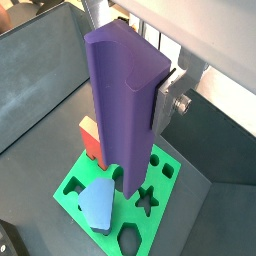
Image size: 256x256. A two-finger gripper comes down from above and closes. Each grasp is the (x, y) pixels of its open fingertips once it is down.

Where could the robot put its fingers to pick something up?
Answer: [[78, 220], [121, 189]]

